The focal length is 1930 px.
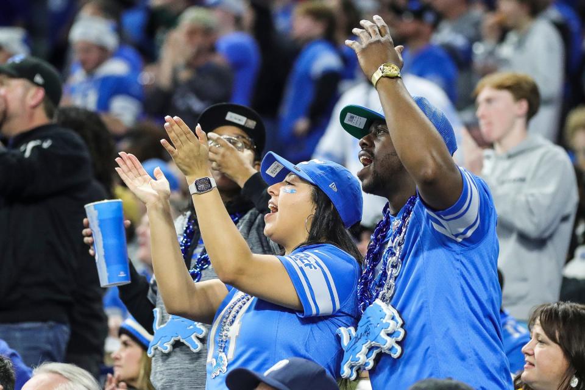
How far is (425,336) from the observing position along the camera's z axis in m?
6.76

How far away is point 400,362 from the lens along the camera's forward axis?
6883mm

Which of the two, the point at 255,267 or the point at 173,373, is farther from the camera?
the point at 173,373

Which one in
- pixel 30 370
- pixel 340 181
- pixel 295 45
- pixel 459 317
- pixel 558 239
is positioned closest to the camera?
pixel 459 317

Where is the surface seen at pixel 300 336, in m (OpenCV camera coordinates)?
(0.03, 0.53, 7.27)

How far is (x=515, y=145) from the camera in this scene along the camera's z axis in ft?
40.4

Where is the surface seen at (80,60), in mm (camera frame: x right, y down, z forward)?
(-2080, -1320, 18937)

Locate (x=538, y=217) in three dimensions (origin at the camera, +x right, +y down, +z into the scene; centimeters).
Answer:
(147, 14, 1148)

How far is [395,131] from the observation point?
6.45 m

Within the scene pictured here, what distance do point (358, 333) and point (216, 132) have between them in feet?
8.24

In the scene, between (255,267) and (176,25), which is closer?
(255,267)

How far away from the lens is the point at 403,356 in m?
6.87

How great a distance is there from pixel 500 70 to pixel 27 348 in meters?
8.19

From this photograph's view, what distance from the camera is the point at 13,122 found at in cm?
1177

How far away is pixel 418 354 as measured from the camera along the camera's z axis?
22.2 ft

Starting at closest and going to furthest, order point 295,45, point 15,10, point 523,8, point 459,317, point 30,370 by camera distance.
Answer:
point 459,317 < point 30,370 < point 523,8 < point 295,45 < point 15,10

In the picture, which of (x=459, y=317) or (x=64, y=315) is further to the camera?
(x=64, y=315)

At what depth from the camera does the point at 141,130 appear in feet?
56.4

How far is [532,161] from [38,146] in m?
3.08

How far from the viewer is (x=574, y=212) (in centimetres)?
1204

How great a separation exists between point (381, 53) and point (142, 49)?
18646 mm

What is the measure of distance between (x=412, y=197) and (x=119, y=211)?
198 cm

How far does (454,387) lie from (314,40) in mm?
14971
